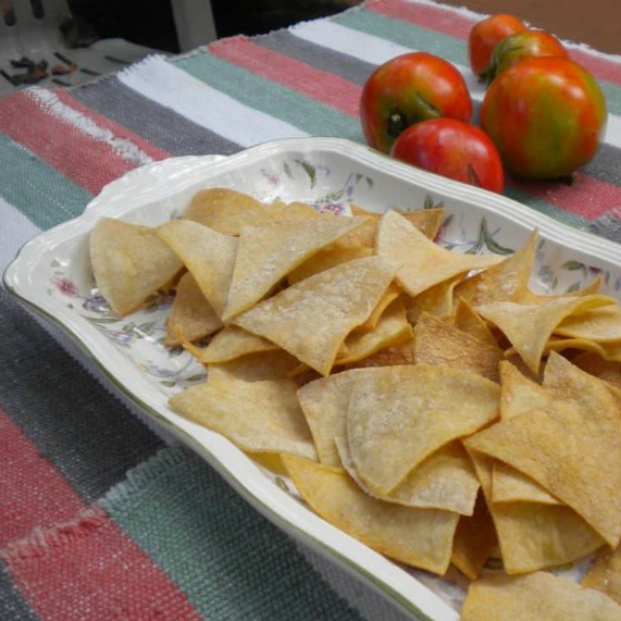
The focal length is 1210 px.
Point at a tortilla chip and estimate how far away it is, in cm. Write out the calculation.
Position in the image: (376, 517)
Opposite edges: (285, 464), (450, 556)
Size in pixels = √((450 − 285)² + (556 − 464)²) = 189 px
Actual size ≈ 6.8 cm
Distance from the camera = focal length × actual size / size in pixels = 1210 × 6.8 / 189 = 43.5 cm
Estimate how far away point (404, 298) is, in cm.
50.3
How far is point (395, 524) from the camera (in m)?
0.437
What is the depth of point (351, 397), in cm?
46.1
